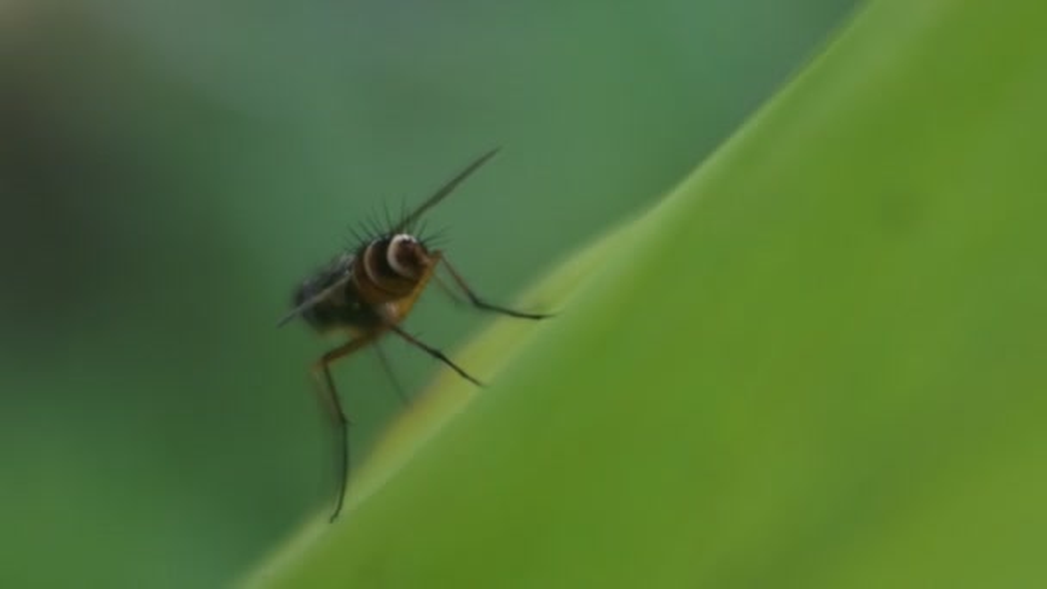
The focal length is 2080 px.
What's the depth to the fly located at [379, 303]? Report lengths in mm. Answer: The depth is 57mm.
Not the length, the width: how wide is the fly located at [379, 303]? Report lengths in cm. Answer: Looks like 0.5cm.
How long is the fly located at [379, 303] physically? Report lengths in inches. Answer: That's around 0.4in.
